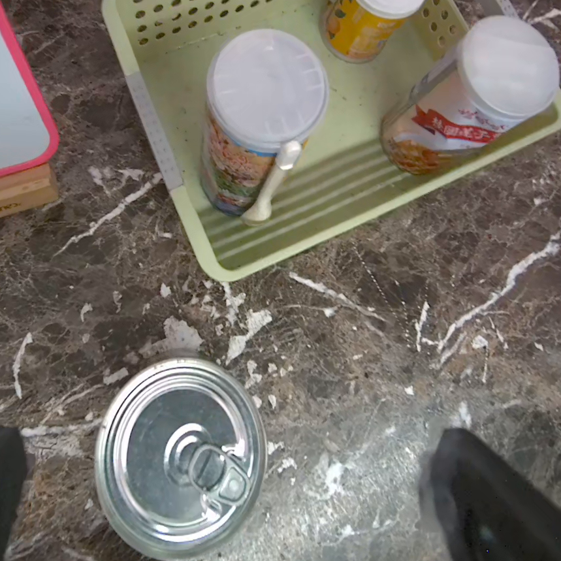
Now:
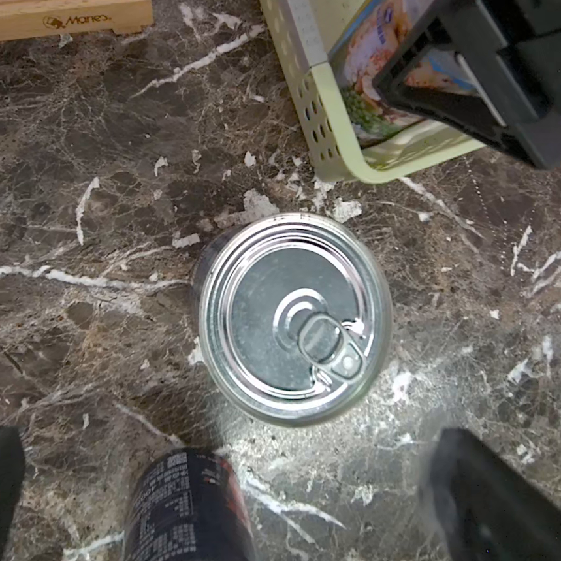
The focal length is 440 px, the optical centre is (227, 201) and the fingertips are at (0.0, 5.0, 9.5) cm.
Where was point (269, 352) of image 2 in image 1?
[163, 489]
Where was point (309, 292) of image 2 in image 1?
[193, 426]
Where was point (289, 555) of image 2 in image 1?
out of view
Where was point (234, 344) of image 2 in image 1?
[131, 488]
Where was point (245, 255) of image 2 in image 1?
[134, 404]
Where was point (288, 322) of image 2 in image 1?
[178, 458]
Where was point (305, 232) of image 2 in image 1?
[183, 373]
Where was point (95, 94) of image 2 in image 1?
[22, 259]
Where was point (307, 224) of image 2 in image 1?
[184, 367]
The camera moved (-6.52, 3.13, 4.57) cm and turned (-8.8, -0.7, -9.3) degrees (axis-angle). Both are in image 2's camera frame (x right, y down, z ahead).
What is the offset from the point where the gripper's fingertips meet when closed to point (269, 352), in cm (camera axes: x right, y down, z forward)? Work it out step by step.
In image 1: (163, 489)
Lens distortion: small
Without the rotation = (163, 489) rotated by (8.8, 0.7, 9.3) degrees = (137, 388)
Parallax in x = 137 − 269 = -132 px
Pixels from centre = 137 − 227 = -90 px
Depth = (focal length × move right − pixels from centre × move ahead) ÷ parallax = (440 × (-6.52) − (-90) × 4.57) ÷ (-132) = (-2868.8 − (-411.3)) ÷ (-132) = -2457.5 ÷ (-132) = 18.6 cm
Right of the camera ≈ 1.8 cm
Down from the camera ≈ 6.0 cm
From the fingertips = (right, down, depth) − fingertips = (1.8, 6.0, 18.6) − (0.0, 5.0, 9.5) = (1.8, 1.0, 9.1) cm
Between the fingers? no
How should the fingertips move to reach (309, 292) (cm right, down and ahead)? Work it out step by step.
In image 1: (193, 426)
Lens distortion: small
Without the rotation = (193, 426) rotated by (8.8, 0.7, 9.3) degrees = (172, 339)
Parallax in x = 172 − 309 = -137 px
Pixels from centre = 172 − 227 = -55 px
Depth = (focal length × move right − pixels from centre × move ahead) ÷ parallax = (440 × (-6.52) − (-55) × 4.57) ÷ (-137) = (-2868.8 − (-251.35)) ÷ (-137) = -2617.45 ÷ (-137) = 19.1 cm
Right of the camera ≈ 3.6 cm
Down from the camera ≈ 3.7 cm
From the fingertips = (right, down, depth) − fingertips = (3.6, 3.7, 19.1) − (0.0, 5.0, 9.5) = (3.6, -1.3, 9.6) cm
Between the fingers? no
